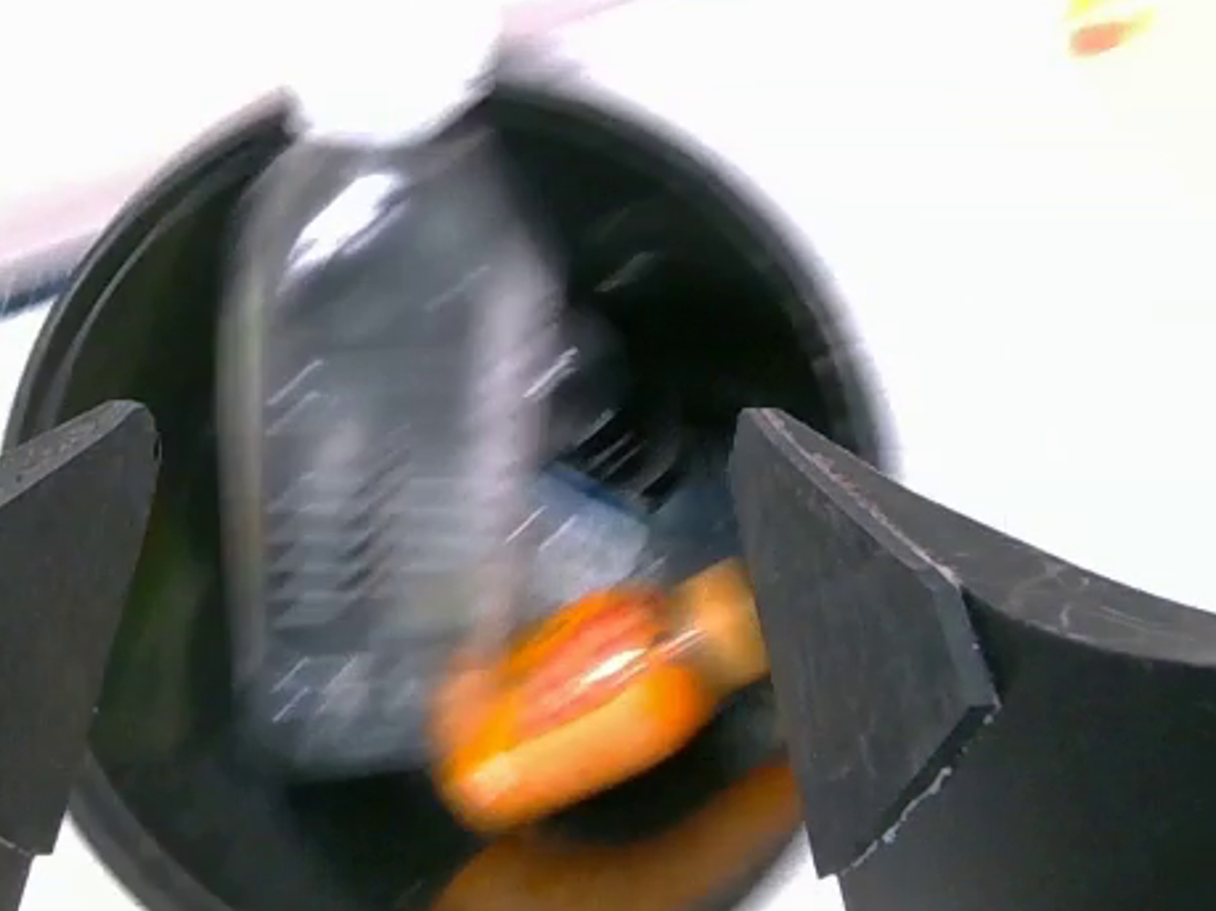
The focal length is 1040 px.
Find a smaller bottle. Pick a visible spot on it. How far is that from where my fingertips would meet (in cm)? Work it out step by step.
Where the fingertips would meet: at (438, 429), depth ≈ 14.9 cm
Smaller bottle: at (589, 687), depth ≈ 35.1 cm
Forward = object depth - fingertip depth = 35.1 - 14.9 = 20.2 cm
Right of the fingertips ≈ 4.4 cm
Down from the fingertips ≈ 11.0 cm
Total distance = sqrt(forward^2 + right^2 + down^2) = sqrt(20.2^2 + 4.4^2 + 11.0^2) = 23.4 cm
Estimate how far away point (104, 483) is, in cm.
13.2
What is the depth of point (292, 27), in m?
0.561
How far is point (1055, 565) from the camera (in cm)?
8.8
